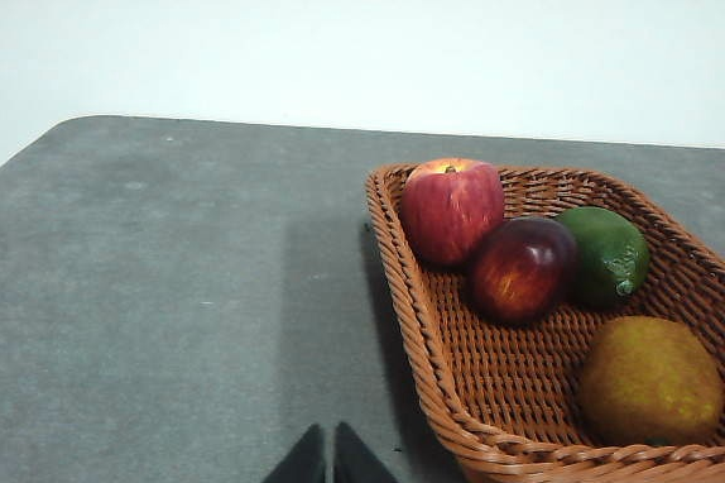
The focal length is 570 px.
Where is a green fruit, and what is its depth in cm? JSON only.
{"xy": [614, 252], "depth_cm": 34.3}
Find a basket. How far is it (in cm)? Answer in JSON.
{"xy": [495, 385], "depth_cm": 30.5}
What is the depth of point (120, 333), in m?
0.338
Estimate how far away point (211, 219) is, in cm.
47.4
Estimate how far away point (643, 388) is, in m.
0.250
